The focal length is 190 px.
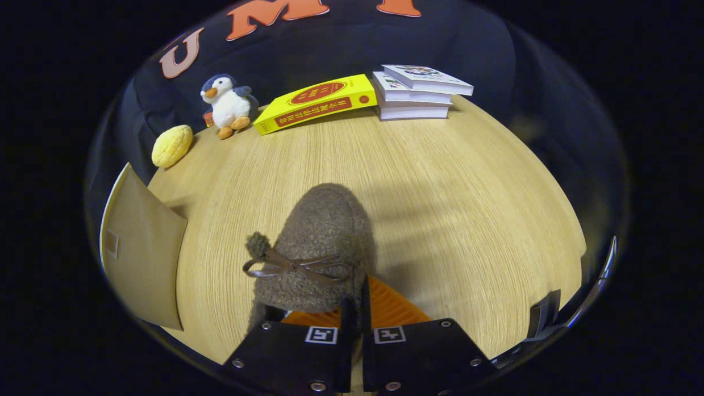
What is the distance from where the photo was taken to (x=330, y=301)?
98mm

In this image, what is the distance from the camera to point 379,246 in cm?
18.4

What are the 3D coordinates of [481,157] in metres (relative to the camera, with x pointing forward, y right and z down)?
(0.244, 0.210, -0.079)

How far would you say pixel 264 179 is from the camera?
0.894 ft

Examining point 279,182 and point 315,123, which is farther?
point 315,123

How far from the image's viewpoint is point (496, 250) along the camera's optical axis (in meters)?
0.155

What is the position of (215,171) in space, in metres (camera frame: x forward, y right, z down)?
(0.315, -0.291, -0.067)

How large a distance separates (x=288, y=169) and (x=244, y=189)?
83 millimetres

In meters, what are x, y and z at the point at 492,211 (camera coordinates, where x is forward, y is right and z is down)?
(0.185, 0.175, 0.017)

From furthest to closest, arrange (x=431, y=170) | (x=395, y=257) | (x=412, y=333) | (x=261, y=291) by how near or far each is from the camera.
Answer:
(x=431, y=170) → (x=395, y=257) → (x=261, y=291) → (x=412, y=333)

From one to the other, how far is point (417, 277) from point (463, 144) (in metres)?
0.257

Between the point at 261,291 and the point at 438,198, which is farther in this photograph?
the point at 438,198

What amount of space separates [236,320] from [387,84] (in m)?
0.512

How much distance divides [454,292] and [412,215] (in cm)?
10.9

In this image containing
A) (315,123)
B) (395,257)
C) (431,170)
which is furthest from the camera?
(315,123)

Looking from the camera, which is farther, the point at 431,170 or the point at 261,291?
the point at 431,170

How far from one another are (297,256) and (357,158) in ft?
0.640

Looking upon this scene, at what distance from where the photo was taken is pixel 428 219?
19.5cm

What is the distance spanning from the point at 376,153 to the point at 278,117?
0.226 meters

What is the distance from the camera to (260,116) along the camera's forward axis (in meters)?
0.351

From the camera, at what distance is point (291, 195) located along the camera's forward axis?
24.4 centimetres

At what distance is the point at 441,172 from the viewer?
0.234 m

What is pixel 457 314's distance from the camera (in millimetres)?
125
